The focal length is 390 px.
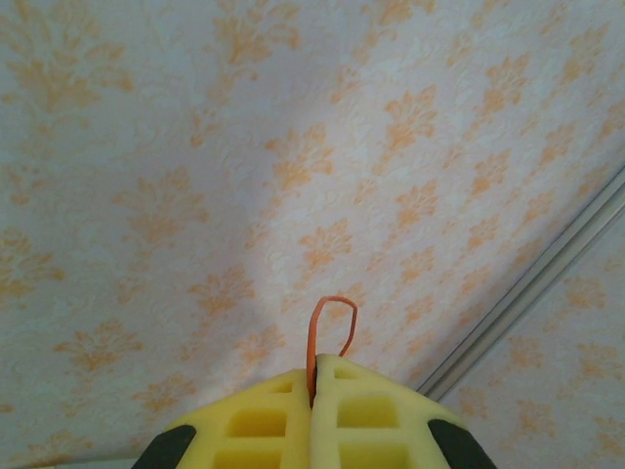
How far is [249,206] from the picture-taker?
26.3cm

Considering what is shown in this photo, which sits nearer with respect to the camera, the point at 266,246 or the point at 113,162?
the point at 113,162

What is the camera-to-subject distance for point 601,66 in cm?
35.7

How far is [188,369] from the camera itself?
0.340 m

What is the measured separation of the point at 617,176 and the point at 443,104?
15.13 inches

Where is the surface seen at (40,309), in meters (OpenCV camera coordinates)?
(-0.164, 0.045, 0.234)

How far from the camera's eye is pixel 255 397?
7.1 cm

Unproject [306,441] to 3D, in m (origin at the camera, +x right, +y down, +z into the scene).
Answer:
(0.000, 0.032, 0.059)

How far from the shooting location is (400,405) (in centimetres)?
6.5

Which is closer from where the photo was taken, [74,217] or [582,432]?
[74,217]

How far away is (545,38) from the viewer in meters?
0.300

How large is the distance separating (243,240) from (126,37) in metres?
0.146

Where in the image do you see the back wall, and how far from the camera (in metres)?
(147, 147), 0.206 metres

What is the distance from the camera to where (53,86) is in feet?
0.560

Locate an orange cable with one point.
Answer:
(311, 337)

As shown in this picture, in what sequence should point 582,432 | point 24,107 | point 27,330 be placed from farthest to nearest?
point 582,432 → point 27,330 → point 24,107

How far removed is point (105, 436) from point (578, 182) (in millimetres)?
596

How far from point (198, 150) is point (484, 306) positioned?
52.2 centimetres

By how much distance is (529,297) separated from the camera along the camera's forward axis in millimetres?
576
